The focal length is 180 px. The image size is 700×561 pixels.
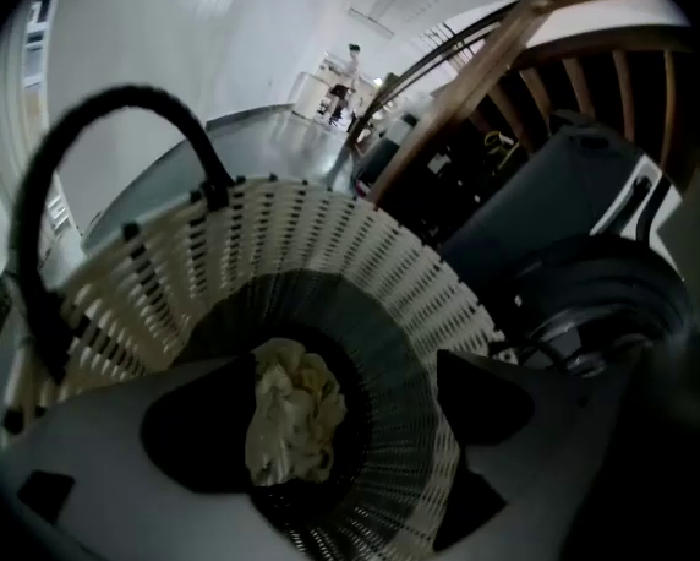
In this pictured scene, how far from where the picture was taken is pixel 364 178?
4.417 ft

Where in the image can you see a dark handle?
(100, 108)

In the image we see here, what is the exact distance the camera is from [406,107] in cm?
101.9

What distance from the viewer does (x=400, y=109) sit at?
3.465 feet

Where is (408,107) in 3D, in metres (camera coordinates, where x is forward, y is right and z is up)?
(1.013, 0.441, 1.278)

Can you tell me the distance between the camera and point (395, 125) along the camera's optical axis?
1.040 meters

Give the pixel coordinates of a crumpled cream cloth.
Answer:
[296,414]

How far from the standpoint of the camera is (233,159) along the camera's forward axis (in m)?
0.747

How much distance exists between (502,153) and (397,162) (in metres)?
0.810

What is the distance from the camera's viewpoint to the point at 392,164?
1.030 metres

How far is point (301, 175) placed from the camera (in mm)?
1026

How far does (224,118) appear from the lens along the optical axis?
86.6cm

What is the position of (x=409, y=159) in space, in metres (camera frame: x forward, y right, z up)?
(0.918, 0.347, 0.693)
